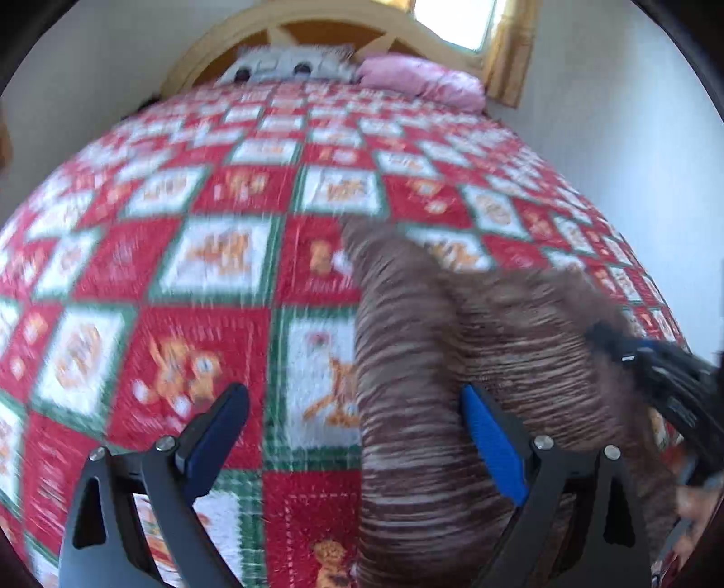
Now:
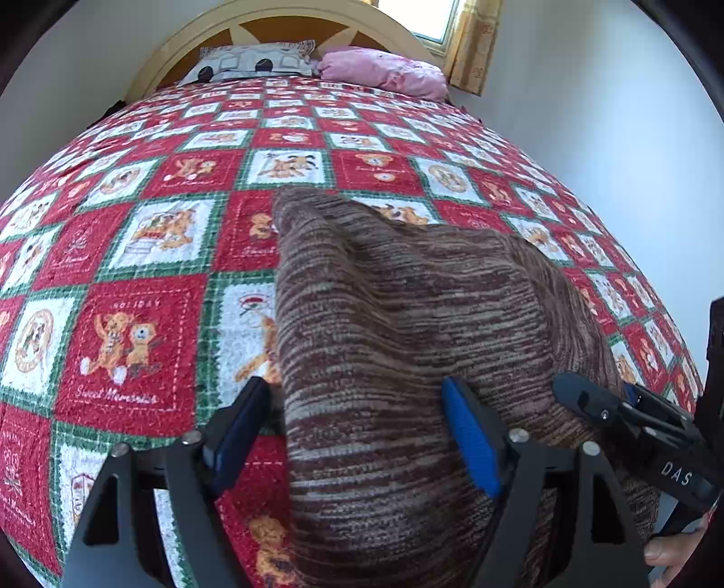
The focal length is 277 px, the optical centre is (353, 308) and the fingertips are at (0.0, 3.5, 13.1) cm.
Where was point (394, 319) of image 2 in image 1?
[465, 366]
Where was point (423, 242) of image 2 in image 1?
[488, 292]
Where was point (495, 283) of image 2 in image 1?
[551, 331]
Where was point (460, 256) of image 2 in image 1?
[521, 305]
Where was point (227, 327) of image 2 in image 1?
[295, 365]
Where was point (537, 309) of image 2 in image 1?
[586, 356]
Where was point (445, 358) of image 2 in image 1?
[508, 403]
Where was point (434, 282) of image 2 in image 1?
[503, 330]
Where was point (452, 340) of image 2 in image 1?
[514, 386]
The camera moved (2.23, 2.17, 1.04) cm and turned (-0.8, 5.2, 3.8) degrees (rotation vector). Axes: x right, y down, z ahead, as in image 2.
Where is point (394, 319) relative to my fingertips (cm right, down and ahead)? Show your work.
In image 1: (465, 366)
Lens distortion: too large to triangulate
Depth ≈ 11.8 cm
Right of the camera = (x - centre x) · depth / focal length = (394 - 353) · 11.8 / 277 = 1.7 cm
Down from the camera = (y - centre y) · depth / focal length = (319 - 308) · 11.8 / 277 = 0.5 cm
Offset = (right, down, depth) - fingertips = (1.7, 0.5, 11.8) - (0.0, 3.5, 13.1) = (1.7, -3.0, -1.3) cm
If I closed now, would that point be between the fingertips? no
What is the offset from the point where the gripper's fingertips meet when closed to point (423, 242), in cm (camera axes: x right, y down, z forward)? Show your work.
In image 1: (488, 292)
Lens distortion: small
Without the rotation = (488, 292) rotated by (0.8, -5.2, -3.8) degrees = (457, 281)
Parallax in y = 281 - 242 = 39 px
Pixels from centre = 281 - 308 = -27 px
Depth = (focal length · move down - pixels from centre · move ahead) / parallax = (277 · 2.17 - (-27) · 1.04) / 39 = (601.09 - (-28.08)) / 39 = 629.17 / 39 = 16.1 cm
Right of the camera ≈ 4.3 cm
Down from the camera ≈ -4.0 cm
Offset = (right, down, depth) - fingertips = (4.3, -4.0, 16.1) - (0.0, 3.5, 13.1) = (4.3, -7.5, 3.0) cm
If I closed now, would that point be between the fingertips? no
